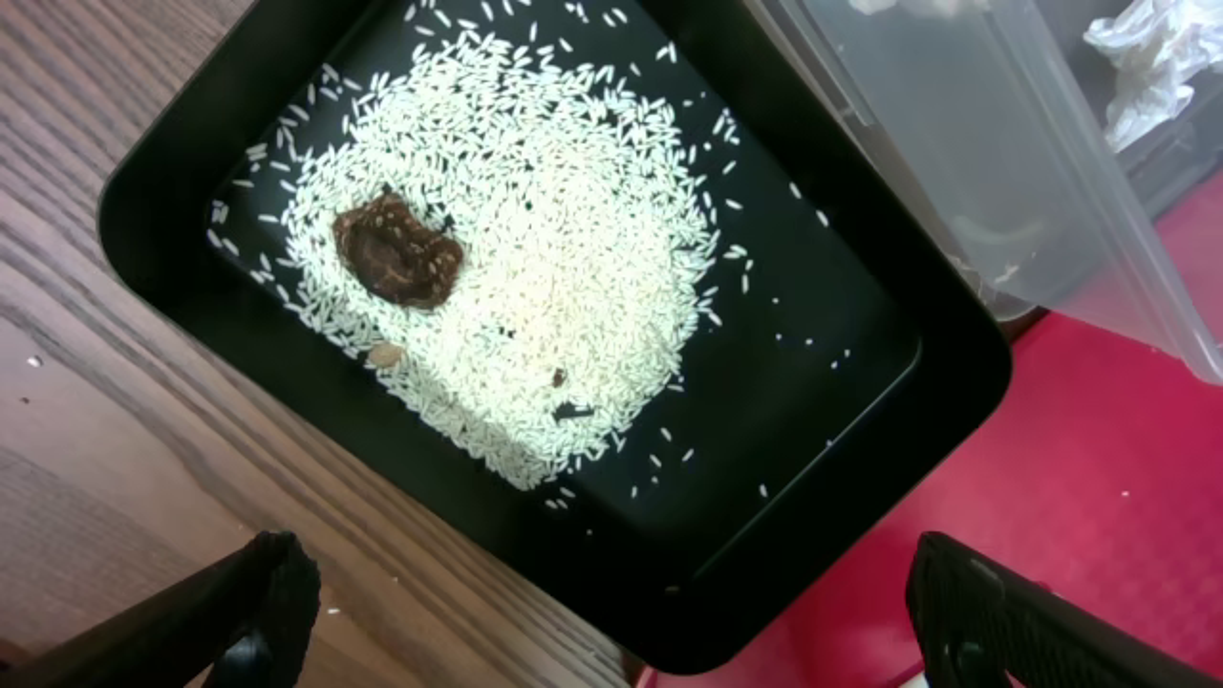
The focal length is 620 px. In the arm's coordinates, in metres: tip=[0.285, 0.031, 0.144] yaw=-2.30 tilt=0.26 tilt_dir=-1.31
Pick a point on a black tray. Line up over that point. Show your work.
Black tray: at (681, 562)
Spot straight below the gripper: (555, 339)
Gap right in the picture ~ 0.056 m
Gap up in the picture ~ -0.107 m
Picture right, in the arm's axes = (cos(yaw), sin(yaw)) = (cos(-2.30), sin(-2.30)) = (-0.666, -0.746)
Picture up, in the arm's axes = (-sin(yaw), cos(yaw)) = (0.746, -0.666)
Move = gap right * picture right + gap up * picture up = 0.056 * (-0.666, -0.746) + (-0.107) * (0.746, -0.666) = (-0.117, 0.029) m
Goal = tip + move = (0.285, 0.031) + (-0.117, 0.029) = (0.168, 0.060) m
Length of the move = sqrt((-0.117)**2 + 0.029**2) = 0.121 m
Already lined up (within 0.02 m)? 0.121 >= 0.02, so no
